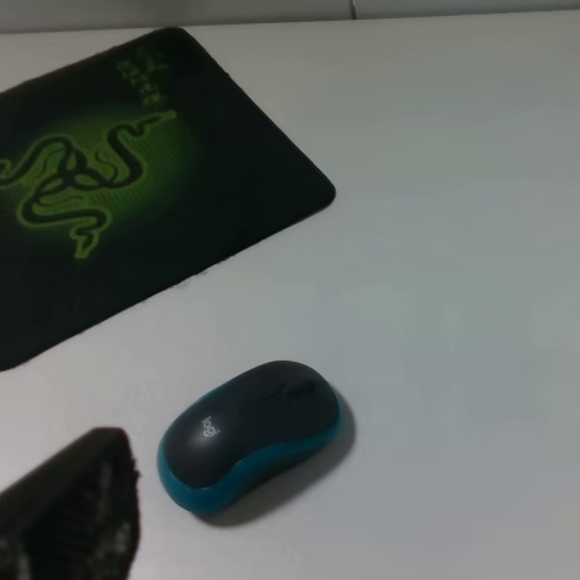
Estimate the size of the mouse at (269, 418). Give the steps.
Actual size ≈ 9.7 cm
Endpoints: (163, 483), (329, 382)
Size in the image = sqrt((329 - 163)^2 + (483 - 382)^2) = 194 px
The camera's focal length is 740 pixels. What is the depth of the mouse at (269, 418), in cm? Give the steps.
Distance from the camera = focal length * actual size / size in the image = 740 * 9.7 / 194 = 37.0 cm
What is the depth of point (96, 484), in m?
0.104
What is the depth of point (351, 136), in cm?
55.9
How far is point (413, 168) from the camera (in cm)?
53.3
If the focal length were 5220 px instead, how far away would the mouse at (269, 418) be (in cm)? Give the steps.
Distance from the camera = focal length * actual size / size in the image = 5220 * 9.7 / 194 = 261.0 cm
